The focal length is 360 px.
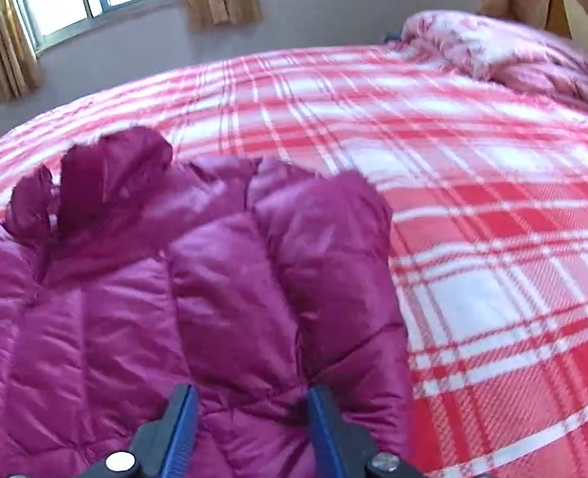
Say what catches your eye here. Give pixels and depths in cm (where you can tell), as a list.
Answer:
- coat [119,303]: 16.0 cm
- bed [519,268]: 20.0 cm
- sleeve [316,279]: 14.6 cm
- quilt [508,52]

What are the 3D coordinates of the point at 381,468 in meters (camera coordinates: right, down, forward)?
(0.022, 0.051, 0.067)

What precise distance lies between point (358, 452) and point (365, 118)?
40.6 centimetres

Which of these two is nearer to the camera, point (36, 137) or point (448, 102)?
point (448, 102)

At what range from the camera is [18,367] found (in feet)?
0.447

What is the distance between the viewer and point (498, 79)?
0.612 metres

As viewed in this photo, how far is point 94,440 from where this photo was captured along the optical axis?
4.35 inches

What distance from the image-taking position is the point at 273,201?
18.8 centimetres

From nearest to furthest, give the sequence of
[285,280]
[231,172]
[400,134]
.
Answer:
[285,280] < [231,172] < [400,134]

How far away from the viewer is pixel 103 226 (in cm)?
23.0

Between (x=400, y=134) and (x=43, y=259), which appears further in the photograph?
(x=400, y=134)

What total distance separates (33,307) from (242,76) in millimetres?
682

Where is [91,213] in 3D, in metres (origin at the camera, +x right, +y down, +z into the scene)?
(-0.145, -0.024, 0.230)

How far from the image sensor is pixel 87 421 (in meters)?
0.116

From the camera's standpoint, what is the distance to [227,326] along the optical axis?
140 mm

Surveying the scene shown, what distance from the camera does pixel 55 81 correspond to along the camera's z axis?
1.629 m

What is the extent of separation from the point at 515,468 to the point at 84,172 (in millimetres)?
299

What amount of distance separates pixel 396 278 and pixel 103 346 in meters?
0.162
